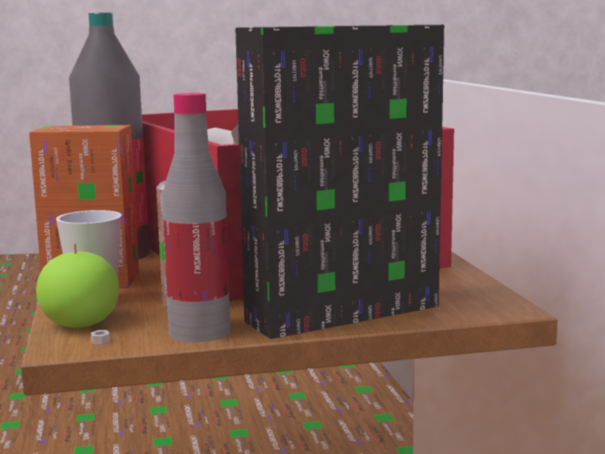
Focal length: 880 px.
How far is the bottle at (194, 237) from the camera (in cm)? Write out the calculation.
Physical size ≈ 23.2 cm
Endpoints: (189, 93), (199, 341)
Size in pixels = √((199 - 189)² + (341 - 93)²) = 248 px
Distance from the camera = focal length · physical size / size in pixels = 880 · 23.2 / 248 = 82.3 cm
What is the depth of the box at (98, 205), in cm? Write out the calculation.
Physical size ≈ 11.1 cm
Endpoints: (36, 209), (135, 204)
Size in pixels = √((135 - 36)² + (209 - 204)²) = 99 px
Distance from the camera = focal length · physical size / size in pixels = 880 · 11.1 / 99 = 98.7 cm
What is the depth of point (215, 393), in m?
2.347
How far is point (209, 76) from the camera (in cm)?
372.6
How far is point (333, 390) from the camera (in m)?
2.360
